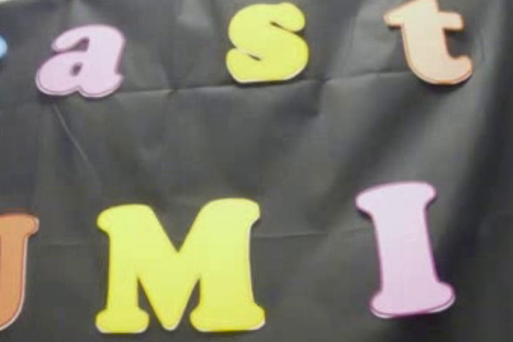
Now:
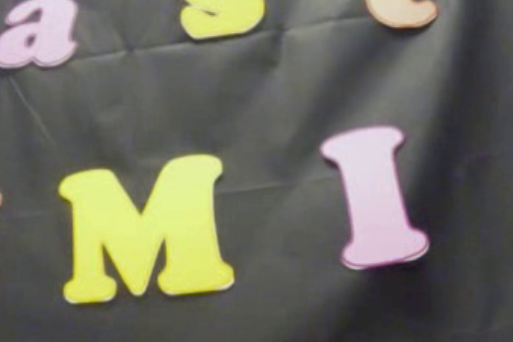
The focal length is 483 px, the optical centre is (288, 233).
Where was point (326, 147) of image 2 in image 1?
[360, 199]
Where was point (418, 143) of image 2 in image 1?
[449, 199]
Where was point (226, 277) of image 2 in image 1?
[257, 318]
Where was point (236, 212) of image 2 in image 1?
[271, 257]
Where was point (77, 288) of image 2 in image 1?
[110, 318]
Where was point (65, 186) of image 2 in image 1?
[104, 218]
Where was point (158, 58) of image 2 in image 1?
[202, 98]
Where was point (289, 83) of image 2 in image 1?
[328, 134]
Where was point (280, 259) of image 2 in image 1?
[311, 304]
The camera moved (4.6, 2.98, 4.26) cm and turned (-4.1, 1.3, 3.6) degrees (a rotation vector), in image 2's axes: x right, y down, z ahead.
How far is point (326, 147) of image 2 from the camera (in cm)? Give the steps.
Same point in image 1: (360, 199)
Lens distortion: too large to triangulate
Estimated depth ≈ 90.5 cm
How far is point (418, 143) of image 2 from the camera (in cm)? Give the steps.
Same point in image 1: (449, 199)
Lens distortion: too large to triangulate
Estimated depth ≈ 87.6 cm
